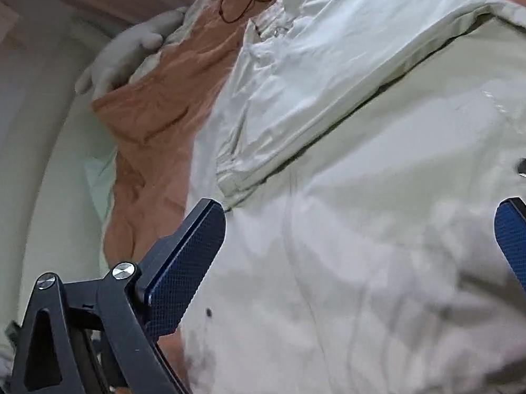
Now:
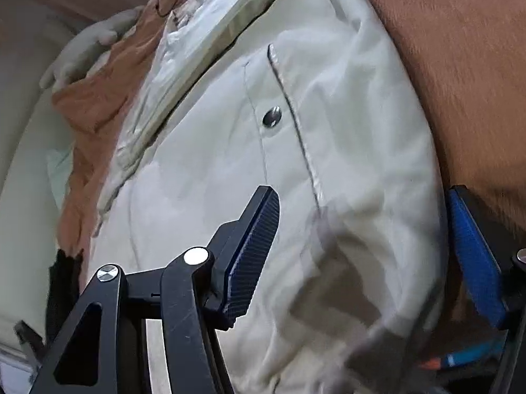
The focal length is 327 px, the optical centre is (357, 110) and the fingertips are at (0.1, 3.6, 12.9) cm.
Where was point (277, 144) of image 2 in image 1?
out of view
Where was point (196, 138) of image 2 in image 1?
[405, 181]
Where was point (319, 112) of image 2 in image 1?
out of view
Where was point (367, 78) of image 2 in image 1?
out of view
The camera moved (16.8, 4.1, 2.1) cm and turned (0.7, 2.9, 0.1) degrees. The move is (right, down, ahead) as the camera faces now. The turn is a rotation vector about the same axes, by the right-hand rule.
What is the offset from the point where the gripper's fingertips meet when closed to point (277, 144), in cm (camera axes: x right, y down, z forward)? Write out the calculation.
In image 1: out of view, so can't triangulate
Estimated depth ≈ 18.0 cm
Right of the camera = (x − centre x) × depth / focal length = (277 − 357) × 18.0 / 327 = -4.4 cm
Down from the camera = (y − centre y) × depth / focal length = (144 − 110) × 18.0 / 327 = 1.9 cm
Offset = (right, down, depth) − fingertips = (-4.4, 1.9, 18.0) − (0.1, 3.6, 12.9) = (-4.5, -1.7, 5.1) cm
Is that point where the fingertips would close? no
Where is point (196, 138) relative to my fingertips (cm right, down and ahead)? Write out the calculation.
In image 1: (405, 181)
Lens distortion: too large to triangulate
Estimated depth ≈ 25.8 cm
Right of the camera ≈ -14.0 cm
Down from the camera ≈ 2.4 cm
Offset = (right, down, depth) − fingertips = (-14.0, 2.4, 25.8) − (0.1, 3.6, 12.9) = (-14.1, -1.2, 12.9) cm
Is that point where the fingertips would close? no
